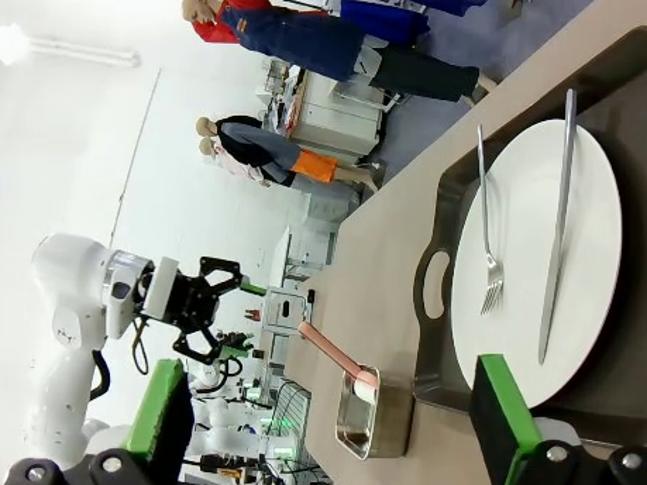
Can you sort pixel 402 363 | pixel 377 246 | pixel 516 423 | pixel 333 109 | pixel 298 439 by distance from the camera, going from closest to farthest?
pixel 516 423 < pixel 402 363 < pixel 377 246 < pixel 298 439 < pixel 333 109

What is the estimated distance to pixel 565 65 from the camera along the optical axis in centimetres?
44.6

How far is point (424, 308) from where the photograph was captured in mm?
685

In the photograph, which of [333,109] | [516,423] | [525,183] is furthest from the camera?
[333,109]

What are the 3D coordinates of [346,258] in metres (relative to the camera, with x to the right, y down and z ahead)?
(0.053, 0.038, 1.208)

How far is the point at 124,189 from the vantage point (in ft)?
15.015

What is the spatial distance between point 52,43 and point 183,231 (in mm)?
2303

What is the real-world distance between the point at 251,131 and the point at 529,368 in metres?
3.602

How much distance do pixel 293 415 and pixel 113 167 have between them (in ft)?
10.762

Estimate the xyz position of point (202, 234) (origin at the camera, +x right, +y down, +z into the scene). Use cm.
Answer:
(-114.5, -7.0, 474.2)

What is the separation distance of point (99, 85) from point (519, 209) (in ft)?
16.304

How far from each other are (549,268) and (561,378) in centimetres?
10.3

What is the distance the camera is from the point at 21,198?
4.310 metres

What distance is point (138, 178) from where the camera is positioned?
461.8 centimetres

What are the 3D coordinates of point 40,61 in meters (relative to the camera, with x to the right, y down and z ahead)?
(-2.881, -1.804, 4.396)

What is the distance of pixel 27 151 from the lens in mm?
4341

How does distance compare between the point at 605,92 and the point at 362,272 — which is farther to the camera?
the point at 362,272

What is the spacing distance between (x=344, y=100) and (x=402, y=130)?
0.568 m

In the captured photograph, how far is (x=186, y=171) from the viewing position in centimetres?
473.5

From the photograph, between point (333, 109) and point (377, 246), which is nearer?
point (377, 246)

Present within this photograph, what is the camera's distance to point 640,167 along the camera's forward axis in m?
0.321

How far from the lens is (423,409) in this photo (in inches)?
24.18

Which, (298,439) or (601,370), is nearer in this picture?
(601,370)
